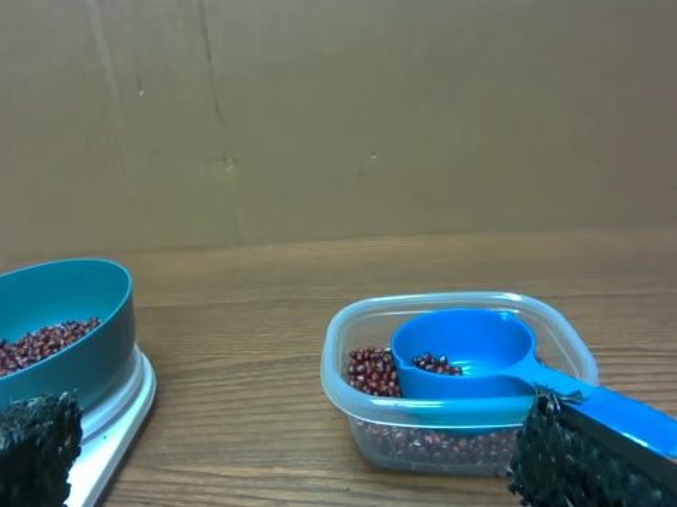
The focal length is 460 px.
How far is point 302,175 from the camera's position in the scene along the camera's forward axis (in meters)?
0.609

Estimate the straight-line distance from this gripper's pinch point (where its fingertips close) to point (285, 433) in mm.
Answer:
259

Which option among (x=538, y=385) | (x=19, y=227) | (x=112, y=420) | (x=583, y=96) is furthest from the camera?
(x=19, y=227)

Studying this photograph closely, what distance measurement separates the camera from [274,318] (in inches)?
18.51

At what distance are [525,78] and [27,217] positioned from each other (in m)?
0.710

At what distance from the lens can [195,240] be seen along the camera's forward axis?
2.149 ft

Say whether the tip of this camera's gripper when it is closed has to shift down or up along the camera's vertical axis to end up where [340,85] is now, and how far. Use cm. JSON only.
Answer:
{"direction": "up", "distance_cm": 24.1}

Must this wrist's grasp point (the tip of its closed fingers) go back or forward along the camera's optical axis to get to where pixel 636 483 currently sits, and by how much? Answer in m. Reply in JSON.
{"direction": "back", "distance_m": 0.027}

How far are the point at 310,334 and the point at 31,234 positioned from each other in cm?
50.5

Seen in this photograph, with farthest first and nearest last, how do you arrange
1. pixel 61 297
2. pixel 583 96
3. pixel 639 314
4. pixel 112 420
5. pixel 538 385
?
pixel 583 96 > pixel 639 314 > pixel 61 297 > pixel 112 420 > pixel 538 385

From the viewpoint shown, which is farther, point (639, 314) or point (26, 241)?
point (26, 241)

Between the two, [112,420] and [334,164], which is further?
[334,164]

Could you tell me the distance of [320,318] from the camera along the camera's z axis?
0.464m

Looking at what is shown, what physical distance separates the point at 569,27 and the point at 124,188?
59.1cm

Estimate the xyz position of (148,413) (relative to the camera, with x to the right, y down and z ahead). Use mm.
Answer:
(-153, 129, 358)

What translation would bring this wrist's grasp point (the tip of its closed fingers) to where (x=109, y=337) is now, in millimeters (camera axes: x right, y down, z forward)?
(-146, 22, 201)

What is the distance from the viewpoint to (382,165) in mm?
599

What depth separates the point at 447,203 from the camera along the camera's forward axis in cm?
61.6

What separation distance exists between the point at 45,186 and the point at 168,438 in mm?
483

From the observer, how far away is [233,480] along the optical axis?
0.298 metres

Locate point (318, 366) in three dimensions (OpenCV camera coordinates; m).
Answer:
(-0.018, 0.099, 0.398)

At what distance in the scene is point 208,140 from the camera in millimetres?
594

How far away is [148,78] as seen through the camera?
564 mm

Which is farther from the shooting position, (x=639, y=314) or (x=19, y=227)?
(x=19, y=227)

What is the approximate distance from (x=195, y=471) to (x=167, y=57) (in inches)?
18.91

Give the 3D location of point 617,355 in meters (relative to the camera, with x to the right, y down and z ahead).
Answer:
(0.225, 0.083, 0.386)

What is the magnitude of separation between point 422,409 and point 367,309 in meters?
0.108
